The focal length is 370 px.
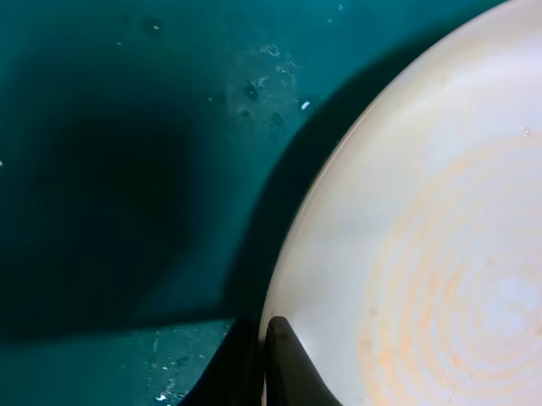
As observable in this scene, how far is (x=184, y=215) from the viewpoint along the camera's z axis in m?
0.09

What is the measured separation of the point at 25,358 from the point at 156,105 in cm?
7.2

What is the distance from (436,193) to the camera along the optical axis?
10.4 centimetres

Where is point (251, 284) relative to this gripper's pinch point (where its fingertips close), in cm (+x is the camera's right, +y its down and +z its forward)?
(-0.2, -1.2, 0.3)

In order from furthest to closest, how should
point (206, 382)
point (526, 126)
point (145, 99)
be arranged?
point (526, 126), point (145, 99), point (206, 382)

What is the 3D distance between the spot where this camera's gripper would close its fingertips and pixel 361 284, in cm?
3.2

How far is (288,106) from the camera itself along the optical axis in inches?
3.62

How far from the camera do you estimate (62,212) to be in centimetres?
8.6

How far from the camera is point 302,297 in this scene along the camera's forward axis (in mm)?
100

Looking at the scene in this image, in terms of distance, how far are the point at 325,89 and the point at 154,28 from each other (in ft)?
0.14

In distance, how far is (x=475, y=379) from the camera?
122mm

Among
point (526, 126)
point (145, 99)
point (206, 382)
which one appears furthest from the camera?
point (526, 126)

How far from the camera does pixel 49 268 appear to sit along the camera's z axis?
0.09m

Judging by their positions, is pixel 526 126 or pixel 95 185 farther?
pixel 526 126

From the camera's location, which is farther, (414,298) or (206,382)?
(414,298)

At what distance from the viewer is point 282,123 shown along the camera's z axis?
0.09 metres

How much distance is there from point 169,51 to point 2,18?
3.4cm

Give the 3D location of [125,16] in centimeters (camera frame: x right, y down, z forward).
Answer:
(-3.3, -4.2, 8.1)

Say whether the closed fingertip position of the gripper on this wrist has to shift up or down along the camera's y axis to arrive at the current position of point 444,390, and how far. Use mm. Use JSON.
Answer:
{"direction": "down", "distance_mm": 27}

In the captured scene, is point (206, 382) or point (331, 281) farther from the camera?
point (331, 281)

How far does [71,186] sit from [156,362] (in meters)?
0.05

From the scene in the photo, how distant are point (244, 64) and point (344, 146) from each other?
3.2cm

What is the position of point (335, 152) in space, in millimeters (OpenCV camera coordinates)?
(17, -13, 95)

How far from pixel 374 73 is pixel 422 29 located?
1.7cm

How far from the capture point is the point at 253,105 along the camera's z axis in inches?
3.56

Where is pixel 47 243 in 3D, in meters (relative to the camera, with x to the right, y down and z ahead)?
(-0.054, 0.010, 0.086)

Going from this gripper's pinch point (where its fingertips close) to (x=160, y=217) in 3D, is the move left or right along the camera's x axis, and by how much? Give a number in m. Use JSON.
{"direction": "left", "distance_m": 0.024}
